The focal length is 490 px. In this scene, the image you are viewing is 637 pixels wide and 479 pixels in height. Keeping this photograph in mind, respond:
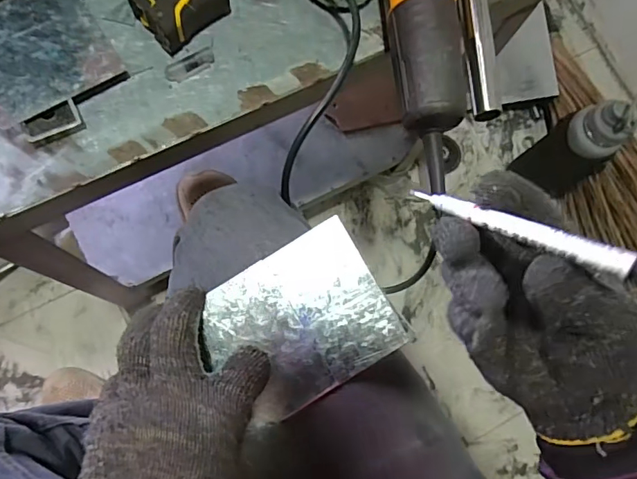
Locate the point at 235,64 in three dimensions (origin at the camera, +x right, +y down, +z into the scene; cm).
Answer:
(-7.4, -15.4, 43.9)

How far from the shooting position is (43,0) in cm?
40.9

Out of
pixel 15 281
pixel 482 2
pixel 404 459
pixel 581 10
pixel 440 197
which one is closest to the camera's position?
pixel 440 197

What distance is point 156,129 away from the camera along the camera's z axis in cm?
41.3

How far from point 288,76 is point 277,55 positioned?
0.023m

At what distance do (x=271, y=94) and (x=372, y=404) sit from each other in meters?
0.275

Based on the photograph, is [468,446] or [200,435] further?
[468,446]

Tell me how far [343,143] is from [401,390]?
598mm

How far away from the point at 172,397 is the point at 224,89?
278 millimetres

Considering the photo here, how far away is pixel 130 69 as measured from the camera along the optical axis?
0.422 meters

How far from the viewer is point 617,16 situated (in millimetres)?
1134

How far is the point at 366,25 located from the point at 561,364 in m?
0.344

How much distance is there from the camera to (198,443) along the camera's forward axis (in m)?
0.241

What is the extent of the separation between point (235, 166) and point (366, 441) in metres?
0.607

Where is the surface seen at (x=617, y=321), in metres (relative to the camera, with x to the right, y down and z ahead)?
(0.148, 0.041, 0.241)

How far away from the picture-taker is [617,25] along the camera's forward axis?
1140 mm

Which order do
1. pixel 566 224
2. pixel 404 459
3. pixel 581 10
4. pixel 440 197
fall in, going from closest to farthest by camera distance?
pixel 440 197 → pixel 404 459 → pixel 566 224 → pixel 581 10

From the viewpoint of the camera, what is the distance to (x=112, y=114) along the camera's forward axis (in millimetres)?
410

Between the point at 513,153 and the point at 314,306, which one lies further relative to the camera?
the point at 513,153

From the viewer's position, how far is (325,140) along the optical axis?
87.4 cm

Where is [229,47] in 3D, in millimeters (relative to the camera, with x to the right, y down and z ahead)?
(-80, -170, 442)

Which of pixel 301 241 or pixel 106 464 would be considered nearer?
pixel 106 464

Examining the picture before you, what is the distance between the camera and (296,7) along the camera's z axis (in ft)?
1.506
